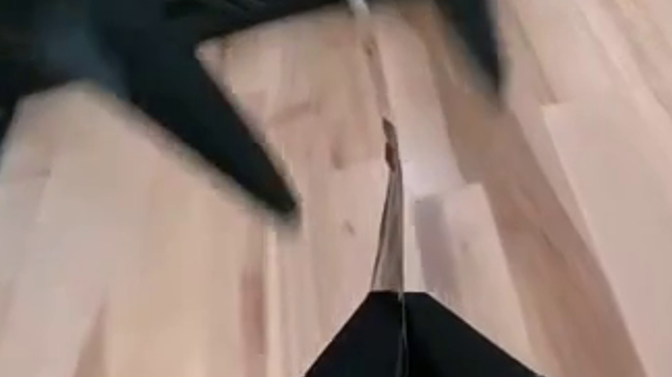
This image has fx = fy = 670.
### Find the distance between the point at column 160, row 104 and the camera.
The depth is 4.8 inches.

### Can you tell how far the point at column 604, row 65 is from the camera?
Somewhere near 16.2 inches.

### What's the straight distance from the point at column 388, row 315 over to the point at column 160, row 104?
Roughly 2.3 inches.

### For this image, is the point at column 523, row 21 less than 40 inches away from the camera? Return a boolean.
true

